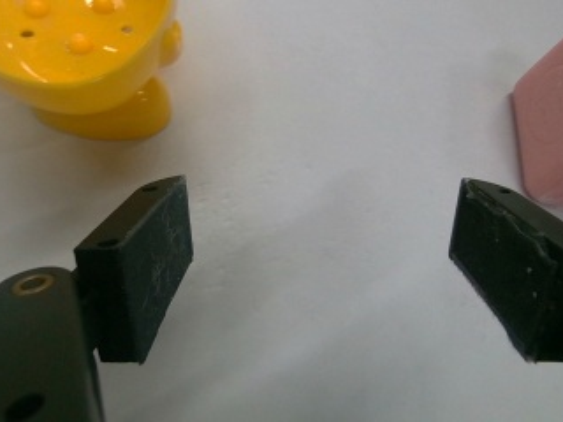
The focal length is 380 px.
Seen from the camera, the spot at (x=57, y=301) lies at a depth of 2.6 inches.
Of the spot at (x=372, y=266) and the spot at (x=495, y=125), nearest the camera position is the spot at (x=372, y=266).
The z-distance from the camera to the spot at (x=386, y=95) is 7.4 inches.
